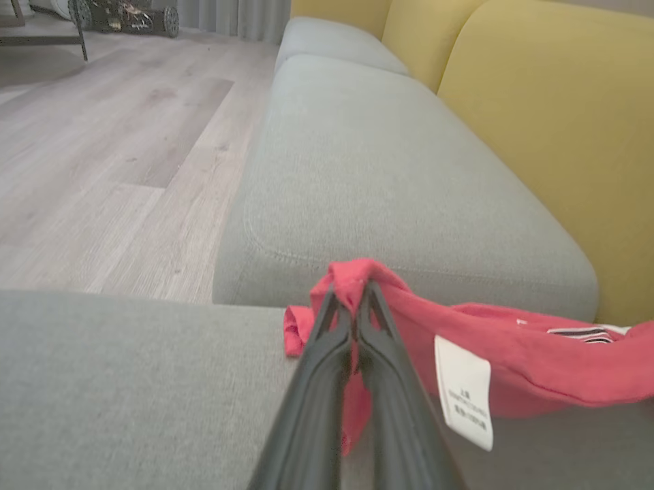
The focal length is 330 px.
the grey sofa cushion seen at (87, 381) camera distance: 8.1in
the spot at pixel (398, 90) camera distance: 39.1in
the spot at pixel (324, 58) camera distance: 45.5in
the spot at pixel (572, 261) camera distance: 18.4in
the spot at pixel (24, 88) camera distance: 55.6in
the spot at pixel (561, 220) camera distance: 23.8in
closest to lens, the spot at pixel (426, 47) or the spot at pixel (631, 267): The spot at pixel (631, 267)
